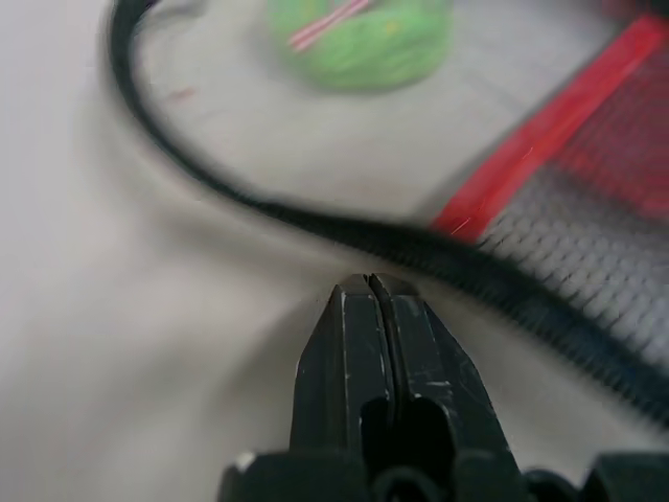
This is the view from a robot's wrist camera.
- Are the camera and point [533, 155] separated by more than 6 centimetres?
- Yes
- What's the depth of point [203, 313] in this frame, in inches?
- 4.0 inches
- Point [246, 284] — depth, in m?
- 0.098 metres
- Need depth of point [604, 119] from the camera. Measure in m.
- 0.113 metres
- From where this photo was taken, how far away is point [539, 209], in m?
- 0.099 metres
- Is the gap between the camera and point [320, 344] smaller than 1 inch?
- No
